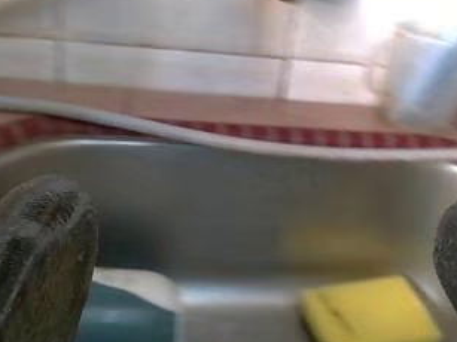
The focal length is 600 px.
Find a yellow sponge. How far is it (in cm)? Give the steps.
Location: (366, 320)
Opposite edges: (309, 328), (427, 313)
Apparent size = √((427 − 309)² + (328 − 313)²) = 119 px
True size ≈ 9.7 cm
Depth = focal length × true size ÷ apparent size = 600 × 9.7 ÷ 119 = 48.9 cm
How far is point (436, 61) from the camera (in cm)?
46.1
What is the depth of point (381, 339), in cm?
45.7
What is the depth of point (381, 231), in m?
0.492
